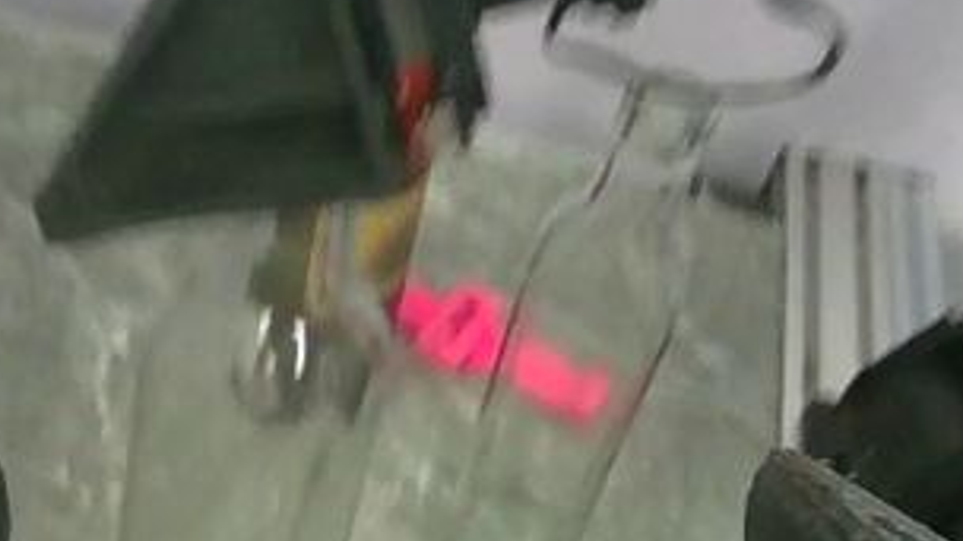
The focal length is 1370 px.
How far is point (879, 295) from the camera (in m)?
0.741
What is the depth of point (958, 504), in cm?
50.4
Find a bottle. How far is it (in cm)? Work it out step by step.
Pixel: (603, 279)
Endpoints: (512, 307), (657, 361)
Size in pixels = √((657 - 512)² + (361 - 307)²) = 155 px
Physical size ≈ 7.8 cm
Distance = focal length · physical size / size in pixels = 1370 · 7.8 / 155 = 68.9 cm
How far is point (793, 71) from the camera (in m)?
0.777
